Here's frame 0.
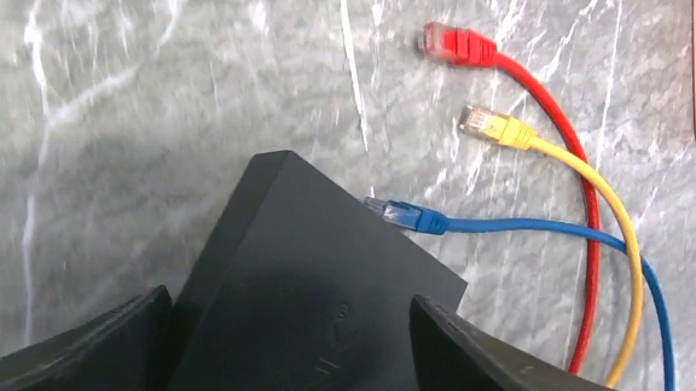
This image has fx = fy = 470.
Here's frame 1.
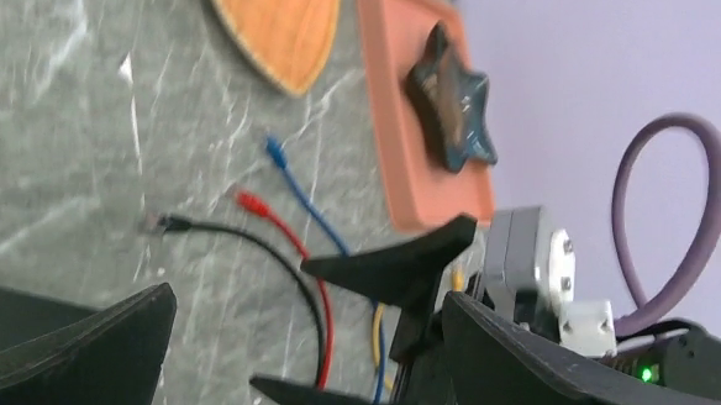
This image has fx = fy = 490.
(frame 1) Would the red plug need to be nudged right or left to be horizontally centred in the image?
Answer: Right.
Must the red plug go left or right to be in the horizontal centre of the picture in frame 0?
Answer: Left.
